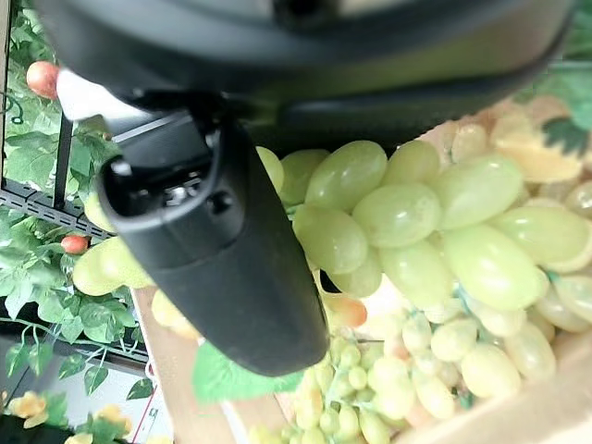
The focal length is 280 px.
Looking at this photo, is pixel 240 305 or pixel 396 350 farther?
pixel 396 350

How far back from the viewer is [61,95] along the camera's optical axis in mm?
55

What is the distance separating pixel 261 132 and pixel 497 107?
0.353 feet

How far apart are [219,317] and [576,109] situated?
0.455ft

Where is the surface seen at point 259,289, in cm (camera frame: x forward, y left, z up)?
(6.4, 0.8, -1.4)

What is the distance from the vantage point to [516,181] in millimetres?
91

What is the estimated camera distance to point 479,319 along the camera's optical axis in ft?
0.508

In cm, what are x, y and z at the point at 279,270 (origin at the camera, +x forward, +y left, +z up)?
(6.6, 0.3, -1.0)

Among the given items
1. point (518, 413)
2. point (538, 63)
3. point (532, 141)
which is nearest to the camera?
point (538, 63)

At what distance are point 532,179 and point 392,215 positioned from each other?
0.081 metres

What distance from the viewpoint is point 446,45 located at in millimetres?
45

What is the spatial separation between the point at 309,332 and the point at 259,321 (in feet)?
0.060

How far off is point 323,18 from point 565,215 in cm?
10.7

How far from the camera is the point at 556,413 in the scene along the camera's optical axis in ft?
0.456

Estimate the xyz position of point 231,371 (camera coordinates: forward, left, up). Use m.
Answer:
(0.180, 0.040, -0.092)

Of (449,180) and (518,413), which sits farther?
(518,413)

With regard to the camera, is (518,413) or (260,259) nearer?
(260,259)

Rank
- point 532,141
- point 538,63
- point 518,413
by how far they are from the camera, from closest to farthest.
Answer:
point 538,63 → point 532,141 → point 518,413

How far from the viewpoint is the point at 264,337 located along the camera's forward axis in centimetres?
7.3

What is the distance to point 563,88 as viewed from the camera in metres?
0.098

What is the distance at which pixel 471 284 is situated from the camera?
0.096 metres

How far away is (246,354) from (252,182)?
0.156ft

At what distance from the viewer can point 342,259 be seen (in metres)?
0.087
